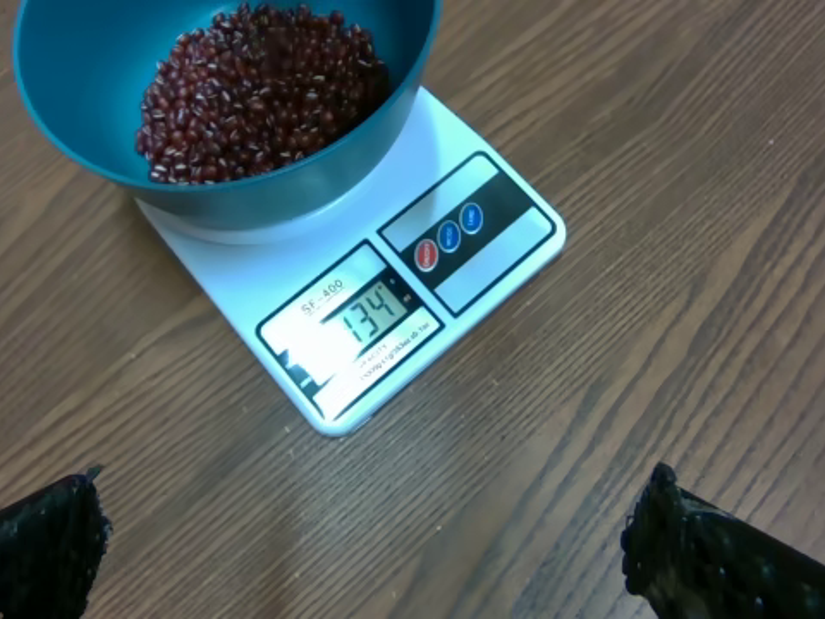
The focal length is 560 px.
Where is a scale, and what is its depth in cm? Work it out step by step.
Pixel: (349, 289)
Edge pixels: (234, 327), (473, 131)
Size in the image = √((473 - 234)² + (327 - 131)²) = 309 px
True size ≈ 15.1 cm
Depth = focal length × true size / size in the image = 560 × 15.1 / 309 = 27.4 cm
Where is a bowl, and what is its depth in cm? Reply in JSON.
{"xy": [93, 43], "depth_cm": 25.1}
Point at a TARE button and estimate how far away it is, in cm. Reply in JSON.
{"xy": [427, 257], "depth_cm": 26.1}
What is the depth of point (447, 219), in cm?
26.5
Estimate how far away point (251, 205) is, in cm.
20.3
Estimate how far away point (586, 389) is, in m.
0.253
